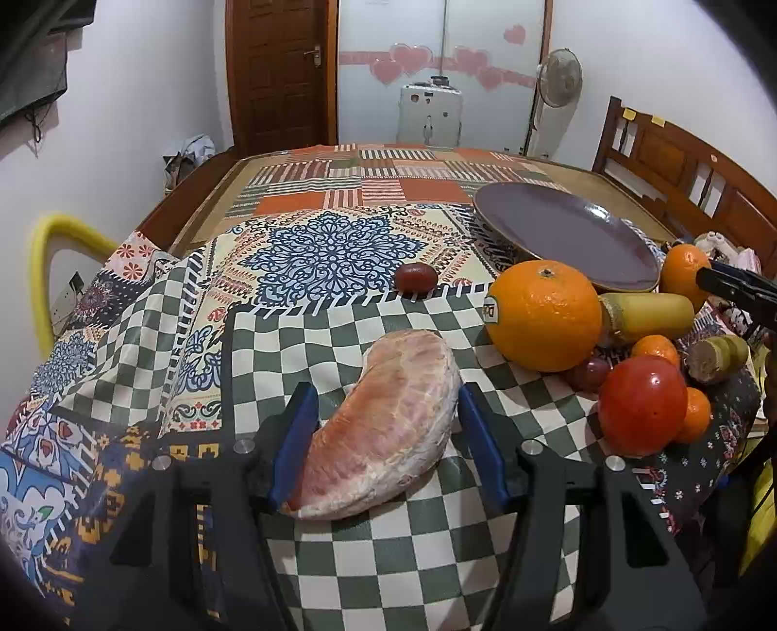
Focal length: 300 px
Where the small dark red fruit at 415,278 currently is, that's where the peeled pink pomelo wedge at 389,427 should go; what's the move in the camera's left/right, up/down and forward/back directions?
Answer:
Right 1.6 cm, up 6.1 cm and forward 8.2 cm
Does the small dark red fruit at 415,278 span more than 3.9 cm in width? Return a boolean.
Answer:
False
